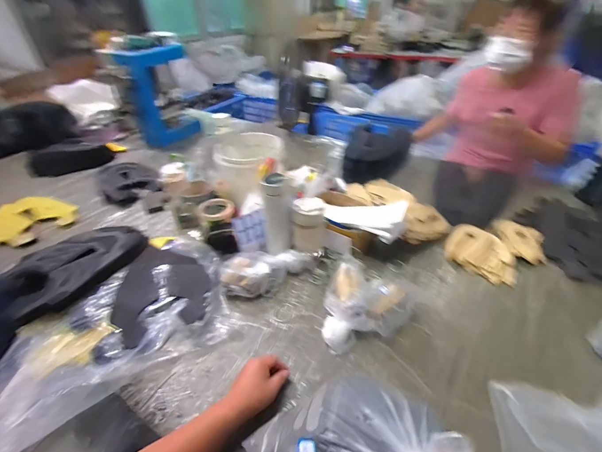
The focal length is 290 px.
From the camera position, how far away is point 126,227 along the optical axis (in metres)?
0.88

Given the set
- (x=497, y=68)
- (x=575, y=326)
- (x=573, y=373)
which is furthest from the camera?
(x=497, y=68)

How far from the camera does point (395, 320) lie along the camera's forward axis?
0.59m

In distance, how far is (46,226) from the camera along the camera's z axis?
850mm

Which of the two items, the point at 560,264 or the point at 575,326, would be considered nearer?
the point at 575,326

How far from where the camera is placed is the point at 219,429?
42.6 centimetres

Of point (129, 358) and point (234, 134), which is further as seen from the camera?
point (234, 134)

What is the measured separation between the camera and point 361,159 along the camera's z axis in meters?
1.03

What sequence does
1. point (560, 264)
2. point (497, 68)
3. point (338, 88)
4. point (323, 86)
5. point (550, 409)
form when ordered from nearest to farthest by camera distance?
1. point (550, 409)
2. point (560, 264)
3. point (497, 68)
4. point (323, 86)
5. point (338, 88)

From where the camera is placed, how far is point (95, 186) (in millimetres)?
1033

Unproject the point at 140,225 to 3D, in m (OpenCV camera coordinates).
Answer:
(-0.516, -0.002, 0.918)

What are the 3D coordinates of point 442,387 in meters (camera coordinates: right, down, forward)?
(0.258, 0.294, 0.522)

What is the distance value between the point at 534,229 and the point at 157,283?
3.269 ft

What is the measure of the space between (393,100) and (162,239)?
2.18m

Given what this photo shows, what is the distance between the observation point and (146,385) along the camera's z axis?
1.708ft

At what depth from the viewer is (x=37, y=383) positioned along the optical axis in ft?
1.70

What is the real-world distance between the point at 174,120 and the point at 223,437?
137.0 cm

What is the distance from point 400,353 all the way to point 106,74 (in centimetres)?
161.9

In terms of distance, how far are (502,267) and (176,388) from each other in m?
0.78

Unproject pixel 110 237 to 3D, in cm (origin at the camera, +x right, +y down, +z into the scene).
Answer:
(-51.7, 3.2, 77.6)

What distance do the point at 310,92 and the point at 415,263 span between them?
0.94 metres

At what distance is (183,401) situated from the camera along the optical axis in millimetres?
503

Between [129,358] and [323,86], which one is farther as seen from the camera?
[323,86]
